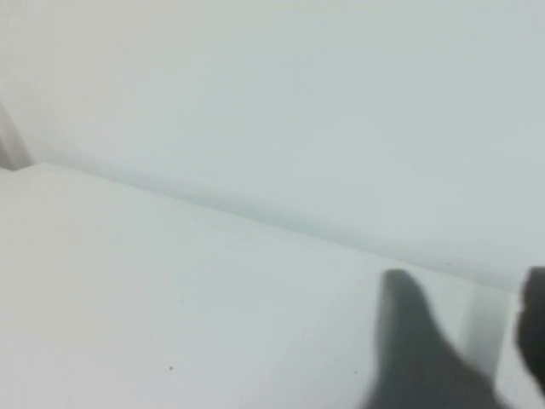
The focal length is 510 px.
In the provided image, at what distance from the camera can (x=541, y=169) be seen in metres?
0.399

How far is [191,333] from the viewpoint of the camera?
42.2 cm

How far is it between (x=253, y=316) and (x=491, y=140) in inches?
9.51

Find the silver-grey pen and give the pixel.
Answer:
(487, 333)

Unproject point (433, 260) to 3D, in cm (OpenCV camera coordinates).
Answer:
(15.8, 4.7, 48.4)

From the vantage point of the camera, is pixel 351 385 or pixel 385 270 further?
pixel 385 270

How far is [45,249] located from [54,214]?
0.108 metres

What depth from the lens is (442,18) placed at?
40.2 cm

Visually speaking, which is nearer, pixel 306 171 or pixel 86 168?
pixel 306 171

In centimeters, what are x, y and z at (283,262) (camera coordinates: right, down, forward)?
(1.9, 5.3, 51.9)

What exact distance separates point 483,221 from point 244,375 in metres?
0.239

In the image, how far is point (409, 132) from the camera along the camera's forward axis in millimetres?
451

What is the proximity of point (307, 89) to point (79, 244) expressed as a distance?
31.4 centimetres

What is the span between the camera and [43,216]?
678 mm

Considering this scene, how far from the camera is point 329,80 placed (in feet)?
1.563

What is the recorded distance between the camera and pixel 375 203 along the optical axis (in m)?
0.498

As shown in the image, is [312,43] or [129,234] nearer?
[312,43]

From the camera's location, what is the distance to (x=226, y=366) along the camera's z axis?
1.247 ft
